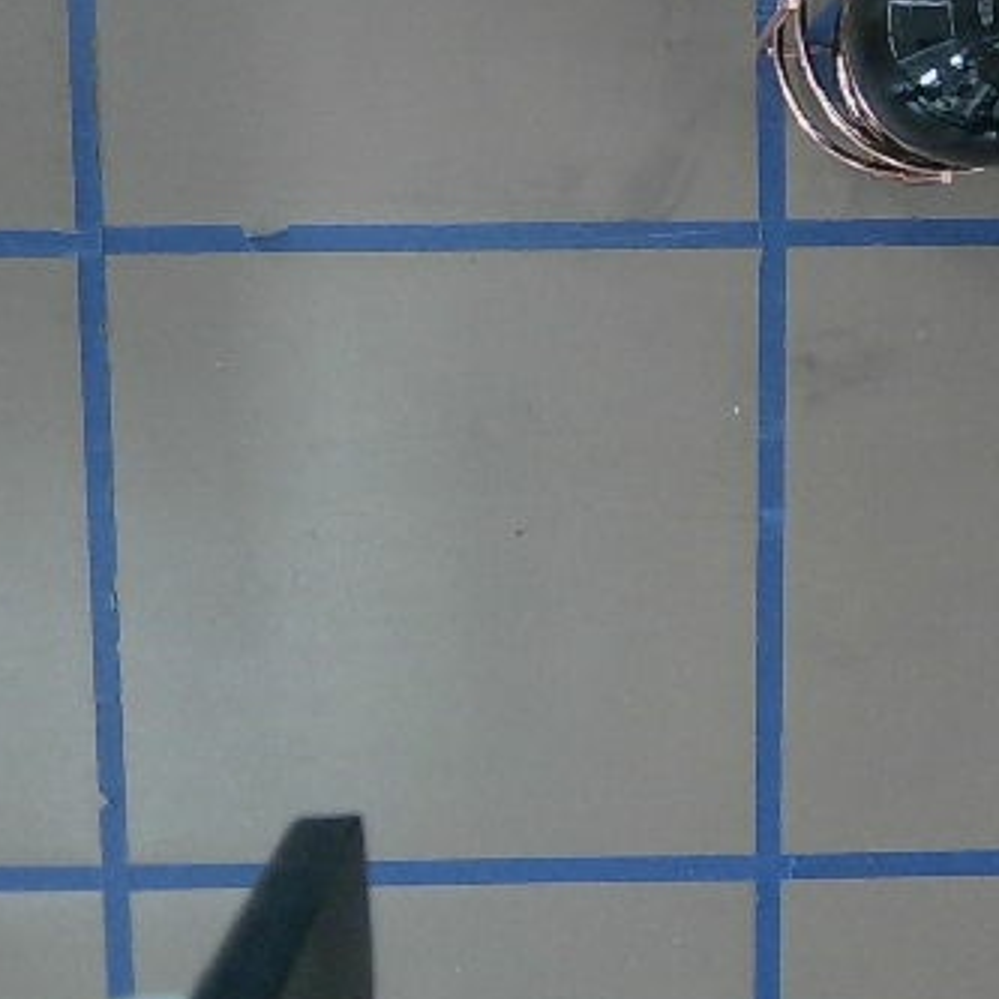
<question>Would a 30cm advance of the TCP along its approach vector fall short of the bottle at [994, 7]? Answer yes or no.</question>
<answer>No.</answer>
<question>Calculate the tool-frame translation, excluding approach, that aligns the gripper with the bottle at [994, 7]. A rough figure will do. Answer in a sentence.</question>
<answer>In the gripper frame, pointing the fingers straight at the bottle at [994, 7] calls for a shift of 2in to the right and 4in up.</answer>
